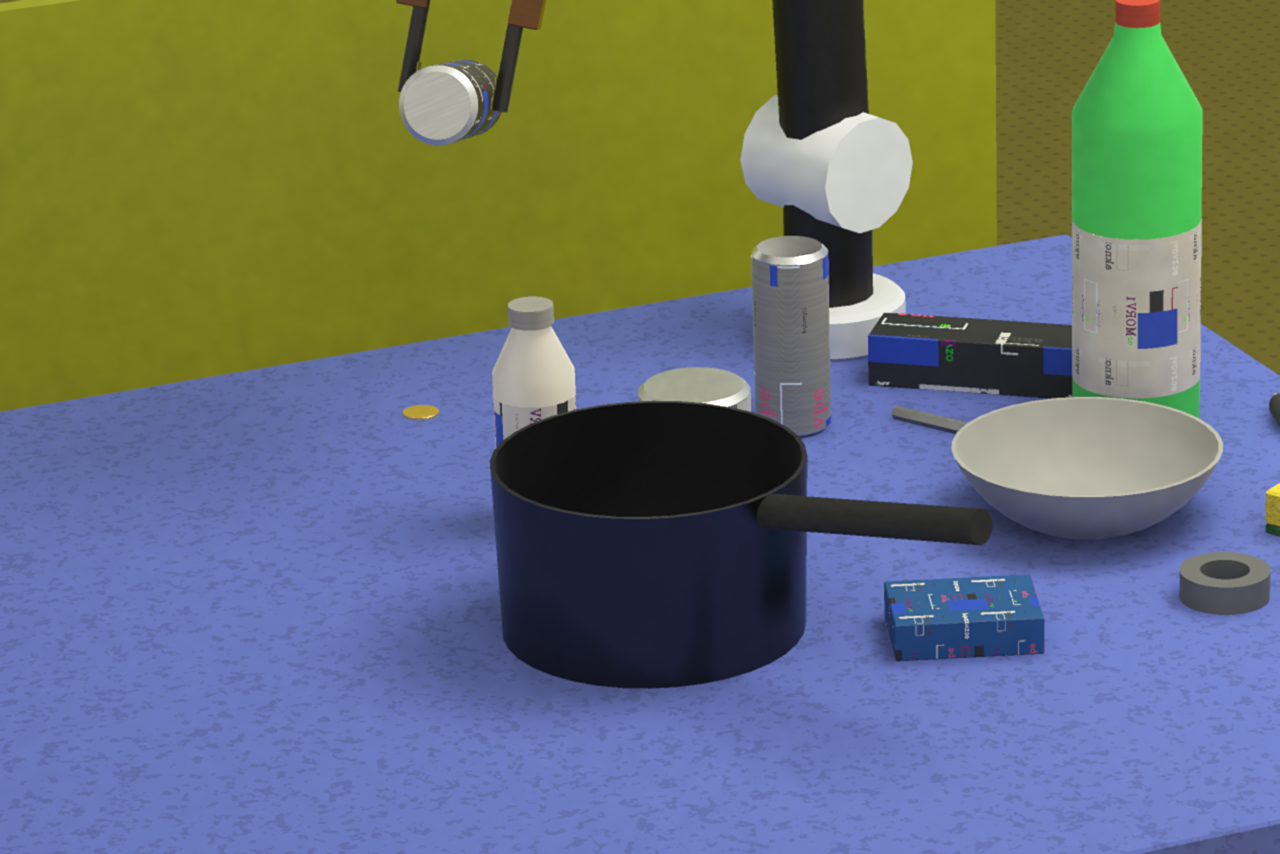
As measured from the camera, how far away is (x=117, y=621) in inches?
125.48

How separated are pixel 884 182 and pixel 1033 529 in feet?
1.298

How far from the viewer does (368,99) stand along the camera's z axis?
147.11 inches

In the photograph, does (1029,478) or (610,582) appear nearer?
(610,582)

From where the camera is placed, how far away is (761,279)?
3408mm

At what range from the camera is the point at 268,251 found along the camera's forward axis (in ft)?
12.295

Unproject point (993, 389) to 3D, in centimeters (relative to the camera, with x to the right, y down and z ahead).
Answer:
(25.1, -2.7, 351.1)

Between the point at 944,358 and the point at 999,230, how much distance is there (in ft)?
9.357

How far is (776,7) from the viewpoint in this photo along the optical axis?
3.525 metres

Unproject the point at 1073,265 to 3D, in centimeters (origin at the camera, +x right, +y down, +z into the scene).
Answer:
(29.7, -11.1, 339.3)

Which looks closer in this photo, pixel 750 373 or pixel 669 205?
pixel 750 373

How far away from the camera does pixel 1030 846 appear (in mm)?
2842

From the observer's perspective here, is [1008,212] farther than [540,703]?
Yes

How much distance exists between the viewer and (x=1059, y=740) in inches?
117.08

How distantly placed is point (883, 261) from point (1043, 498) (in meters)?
0.766

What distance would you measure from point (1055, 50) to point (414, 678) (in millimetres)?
4100

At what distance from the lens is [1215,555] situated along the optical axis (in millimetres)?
3181
